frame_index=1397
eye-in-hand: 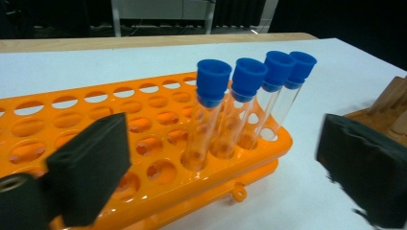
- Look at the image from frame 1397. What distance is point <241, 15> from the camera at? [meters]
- From the lens, point <241, 15> is about 2.366 metres away.
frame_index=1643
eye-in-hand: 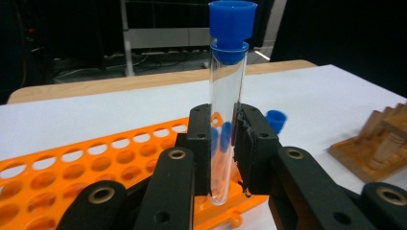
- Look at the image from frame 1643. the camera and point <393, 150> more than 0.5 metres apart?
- No
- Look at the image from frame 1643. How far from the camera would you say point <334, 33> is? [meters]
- Measured from the camera, point <334, 33> is 1.110 metres away.
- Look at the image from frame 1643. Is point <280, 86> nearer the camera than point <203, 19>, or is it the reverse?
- Of point <280, 86> and point <203, 19>, the lower depth value goes to point <280, 86>.
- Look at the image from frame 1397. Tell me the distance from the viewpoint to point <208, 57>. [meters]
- The camera is separated from point <208, 57> by 0.370 metres.
